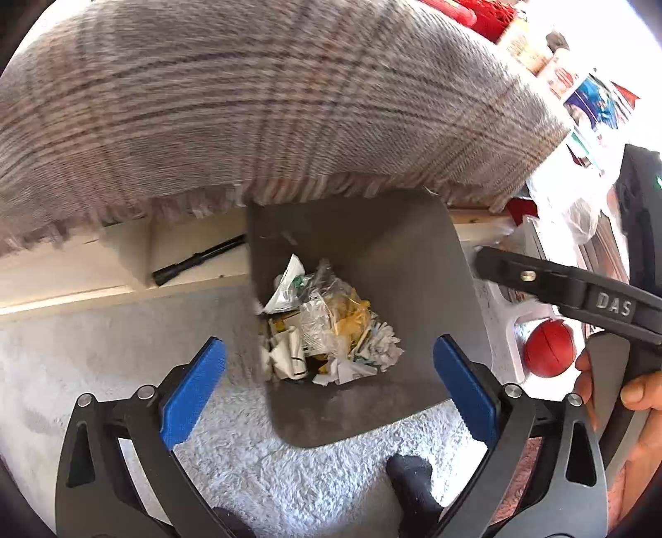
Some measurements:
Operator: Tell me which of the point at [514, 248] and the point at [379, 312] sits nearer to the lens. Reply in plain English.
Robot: It looks like the point at [379, 312] is nearer.
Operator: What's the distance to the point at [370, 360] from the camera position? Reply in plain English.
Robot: The point at [370, 360] sits about 31cm away.
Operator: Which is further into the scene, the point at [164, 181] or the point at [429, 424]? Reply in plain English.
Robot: That's the point at [429, 424].
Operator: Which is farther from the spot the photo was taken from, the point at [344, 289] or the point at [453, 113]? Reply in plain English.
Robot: The point at [344, 289] is the more distant one.
